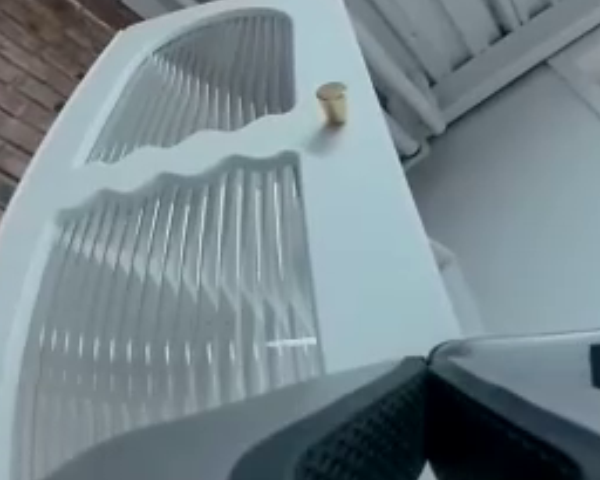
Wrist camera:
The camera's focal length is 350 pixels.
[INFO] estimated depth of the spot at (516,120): 1.36 m.
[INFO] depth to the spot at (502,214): 1.29 m.
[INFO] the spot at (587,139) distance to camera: 1.07 m.
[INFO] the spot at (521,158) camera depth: 1.29 m.
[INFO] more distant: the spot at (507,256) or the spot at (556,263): The spot at (507,256).
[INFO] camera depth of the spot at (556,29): 1.18 m.
